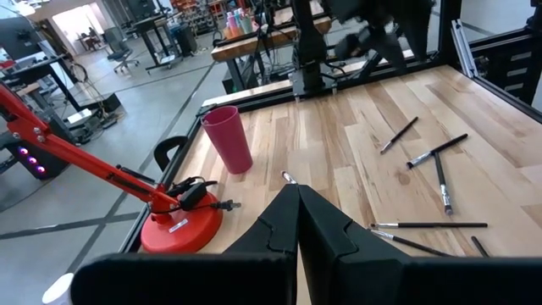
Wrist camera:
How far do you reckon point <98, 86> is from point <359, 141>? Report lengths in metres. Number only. 5.40
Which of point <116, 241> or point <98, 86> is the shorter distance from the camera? point <116, 241>
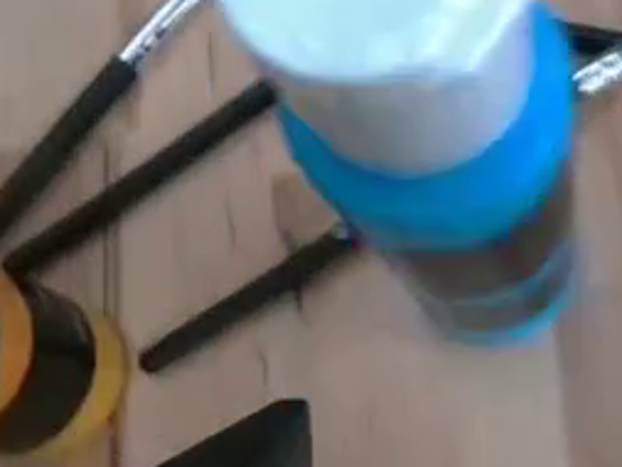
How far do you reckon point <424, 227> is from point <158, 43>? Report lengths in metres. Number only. 0.13
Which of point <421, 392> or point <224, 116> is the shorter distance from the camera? point <421, 392>
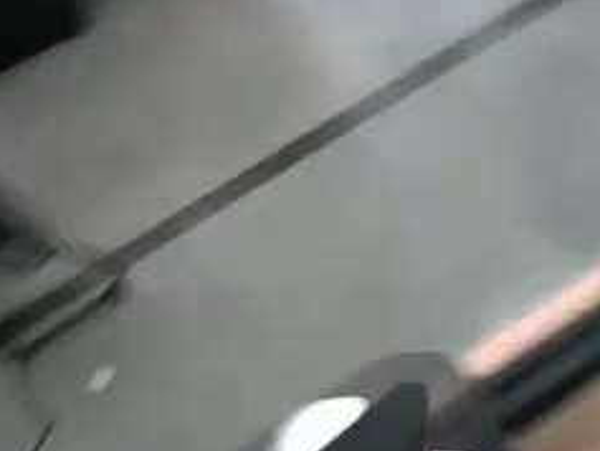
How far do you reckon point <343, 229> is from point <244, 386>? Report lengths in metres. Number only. 0.37
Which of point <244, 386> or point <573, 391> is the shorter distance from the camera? point <573, 391>
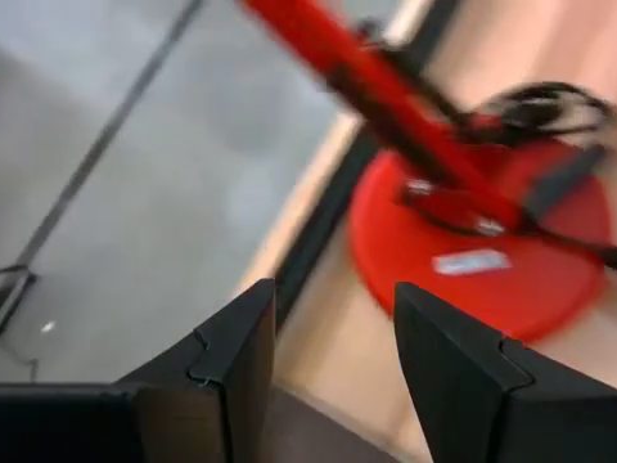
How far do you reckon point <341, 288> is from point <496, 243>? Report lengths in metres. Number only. 0.10
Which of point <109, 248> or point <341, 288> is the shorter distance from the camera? point <341, 288>
